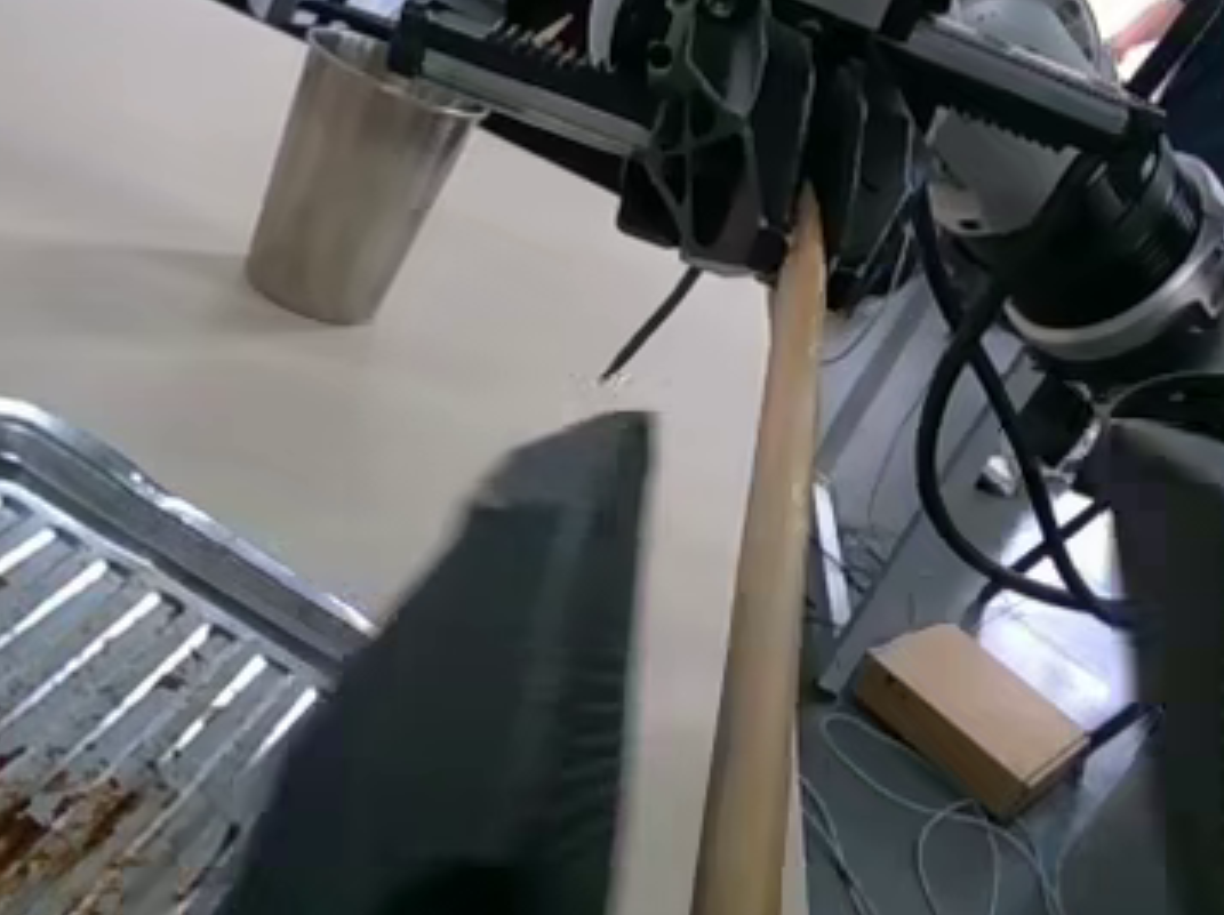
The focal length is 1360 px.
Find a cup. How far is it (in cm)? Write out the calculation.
Position in the image: (361, 176)
Opposite edges: (278, 144), (422, 225)
Apparent size = √((422 - 278)² + (225 - 144)²) = 165 px
Physical size ≈ 5.5 cm
Depth = focal length · physical size / apparent size = 1360 · 5.5 / 165 = 45.3 cm
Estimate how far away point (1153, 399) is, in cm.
37.0
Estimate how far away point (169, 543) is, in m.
0.303
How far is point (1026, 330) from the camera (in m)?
0.367
